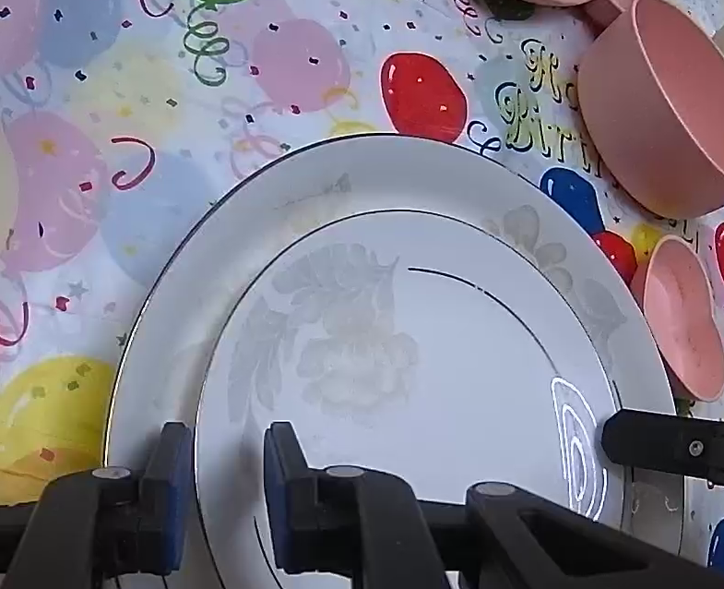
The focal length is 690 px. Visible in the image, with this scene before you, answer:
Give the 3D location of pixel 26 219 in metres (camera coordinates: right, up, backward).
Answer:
(-0.095, 0.021, -0.179)

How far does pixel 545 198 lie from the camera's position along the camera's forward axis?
0.789 ft

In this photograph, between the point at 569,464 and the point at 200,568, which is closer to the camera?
the point at 200,568

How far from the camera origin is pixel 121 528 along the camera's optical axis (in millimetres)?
94

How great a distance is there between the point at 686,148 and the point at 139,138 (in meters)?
0.231

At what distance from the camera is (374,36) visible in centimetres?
27.6

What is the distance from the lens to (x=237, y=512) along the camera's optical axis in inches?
6.16

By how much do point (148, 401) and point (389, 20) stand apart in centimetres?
20.4

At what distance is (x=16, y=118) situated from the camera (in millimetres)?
178

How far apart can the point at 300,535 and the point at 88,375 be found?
0.331 feet

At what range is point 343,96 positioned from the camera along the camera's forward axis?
25.6cm

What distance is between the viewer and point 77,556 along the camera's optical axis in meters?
0.073

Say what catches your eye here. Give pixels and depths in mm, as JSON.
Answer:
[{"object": "pink round bowl", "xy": [673, 115], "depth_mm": 277}, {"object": "larger plate", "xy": [224, 260], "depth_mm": 173}, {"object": "small plate", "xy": [419, 360], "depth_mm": 200}, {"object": "pink heart-shaped dish", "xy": [686, 310], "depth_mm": 314}]

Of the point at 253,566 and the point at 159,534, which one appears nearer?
the point at 159,534

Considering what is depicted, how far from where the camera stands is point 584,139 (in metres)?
0.328

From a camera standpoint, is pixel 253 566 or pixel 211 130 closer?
pixel 253 566

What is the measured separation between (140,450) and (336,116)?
15.1 centimetres

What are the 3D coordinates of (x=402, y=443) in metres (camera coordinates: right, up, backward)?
(0.012, -0.041, -0.189)
